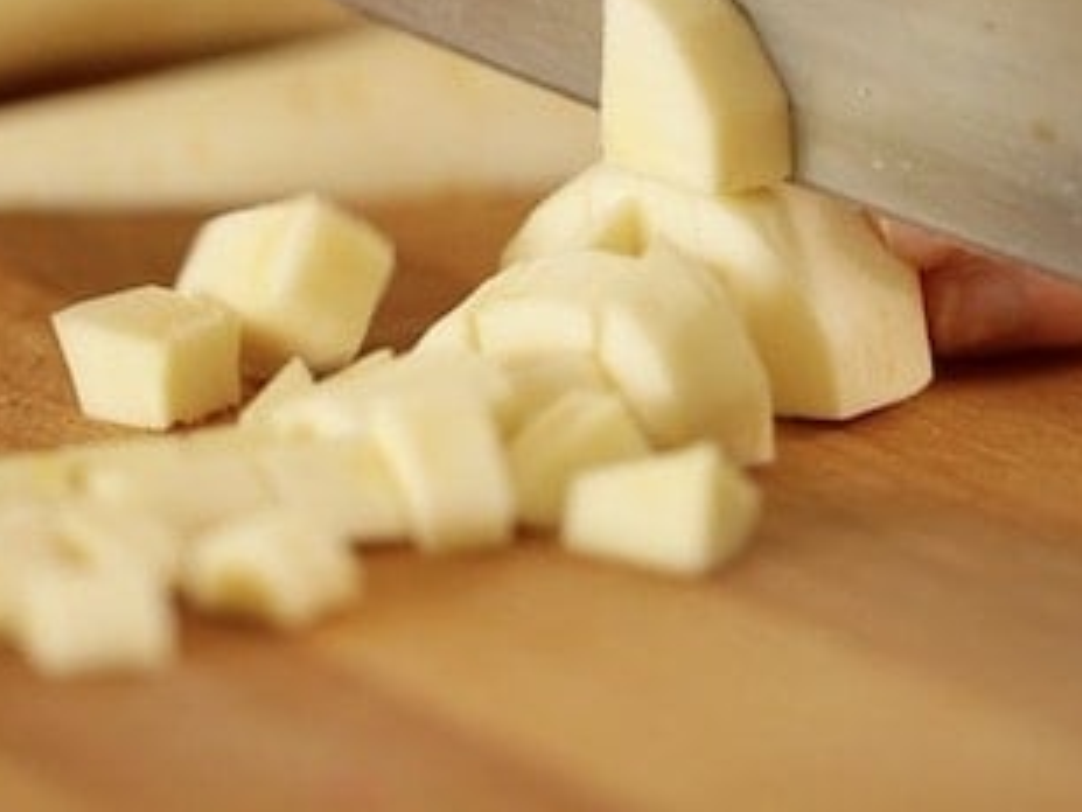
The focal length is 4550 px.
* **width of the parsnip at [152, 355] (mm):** 18
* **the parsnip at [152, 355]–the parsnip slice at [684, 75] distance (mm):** 61
